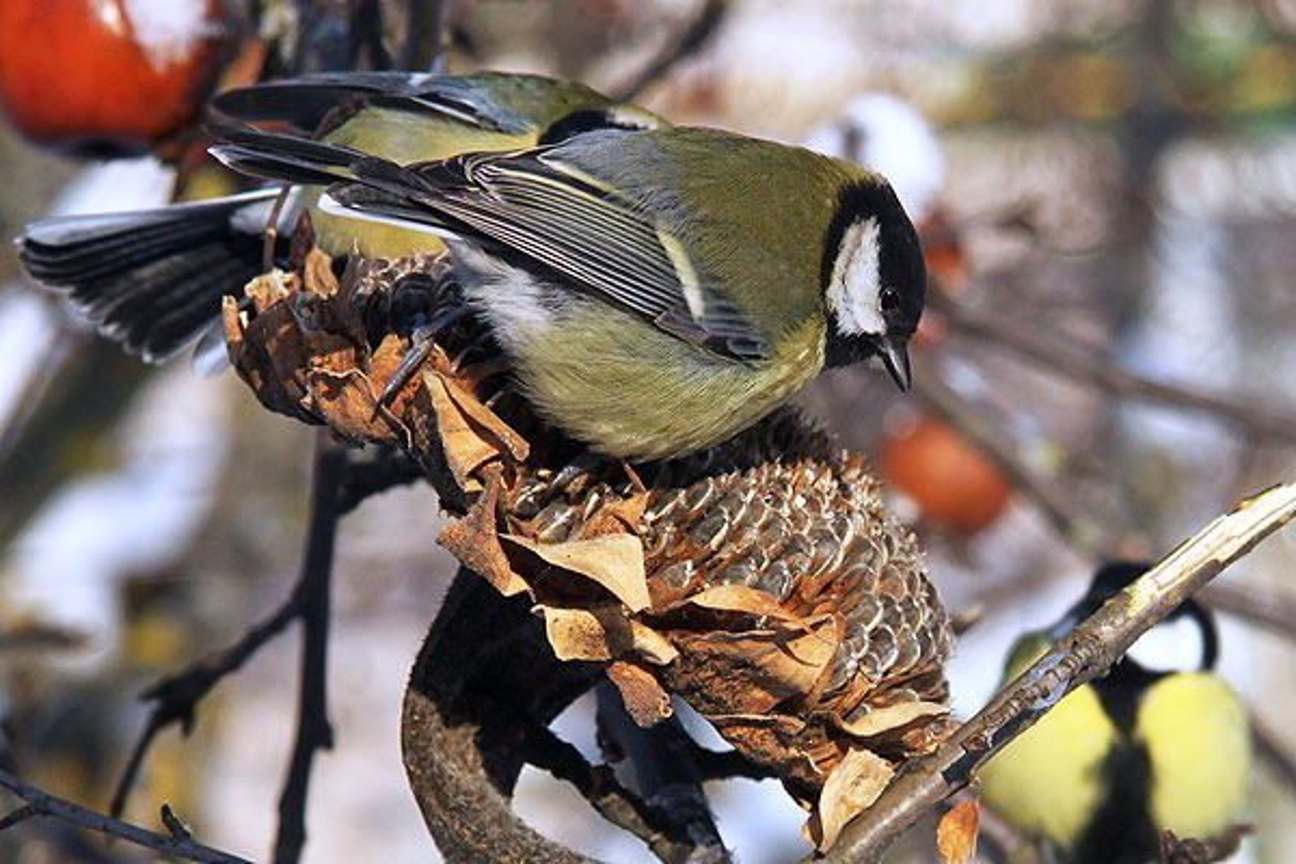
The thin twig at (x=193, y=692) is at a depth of 16 inches.
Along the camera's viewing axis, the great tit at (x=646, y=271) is 16 inches out.
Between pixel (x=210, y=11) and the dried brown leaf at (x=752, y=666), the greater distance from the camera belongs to pixel (x=210, y=11).
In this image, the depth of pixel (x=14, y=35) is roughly 18 inches.
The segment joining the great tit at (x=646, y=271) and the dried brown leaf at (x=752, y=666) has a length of 4 inches.
